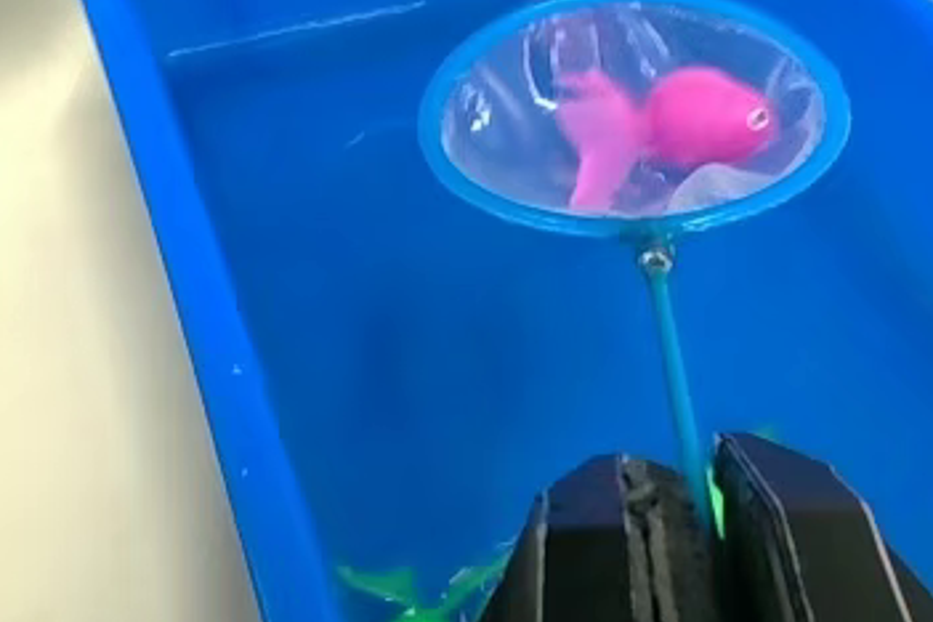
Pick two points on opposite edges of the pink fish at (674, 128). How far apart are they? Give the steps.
Real size ≈ 3.7 cm
Opposite edges: (569, 144), (774, 114)
Size in the image = √((774 - 569)² + (144 - 114)²) = 207 px
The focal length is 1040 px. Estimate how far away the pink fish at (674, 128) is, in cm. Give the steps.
Distance from the camera = focal length × real size / size in the image = 1040 × 3.7 / 207 = 18.6 cm
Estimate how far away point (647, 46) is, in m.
0.196
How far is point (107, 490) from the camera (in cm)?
23.8
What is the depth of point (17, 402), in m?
0.249
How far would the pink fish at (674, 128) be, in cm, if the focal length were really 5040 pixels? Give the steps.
Distance from the camera = focal length × real size / size in the image = 5040 × 3.7 / 207 = 90.1 cm
